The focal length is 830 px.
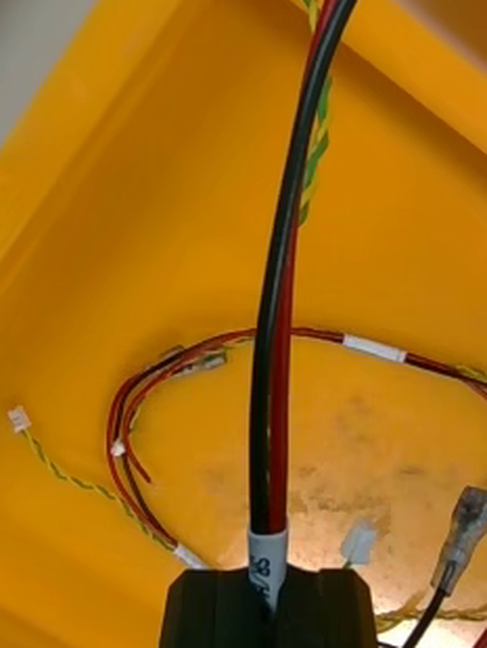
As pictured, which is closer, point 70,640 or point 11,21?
point 11,21

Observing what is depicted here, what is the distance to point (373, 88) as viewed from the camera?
0.254m

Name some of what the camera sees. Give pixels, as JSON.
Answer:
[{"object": "cable", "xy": [304, 126]}]

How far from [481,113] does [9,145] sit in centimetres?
11.6

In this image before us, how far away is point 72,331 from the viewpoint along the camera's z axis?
29.9 centimetres

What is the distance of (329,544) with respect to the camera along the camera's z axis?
337 millimetres

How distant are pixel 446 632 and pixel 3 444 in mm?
193

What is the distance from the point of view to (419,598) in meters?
0.347

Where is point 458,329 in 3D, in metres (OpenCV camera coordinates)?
(0.076, 0.001, 0.291)

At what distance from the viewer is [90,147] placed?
0.681 feet

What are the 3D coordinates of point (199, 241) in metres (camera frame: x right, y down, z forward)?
(-0.015, -0.029, 0.281)

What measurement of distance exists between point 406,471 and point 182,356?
0.095 m

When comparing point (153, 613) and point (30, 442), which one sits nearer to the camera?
point (30, 442)

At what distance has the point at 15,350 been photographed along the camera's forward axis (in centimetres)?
30.4

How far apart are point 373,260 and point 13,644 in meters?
0.215

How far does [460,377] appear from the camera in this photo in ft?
0.981

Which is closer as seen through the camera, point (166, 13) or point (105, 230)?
point (166, 13)

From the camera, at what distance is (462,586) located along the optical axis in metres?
0.344
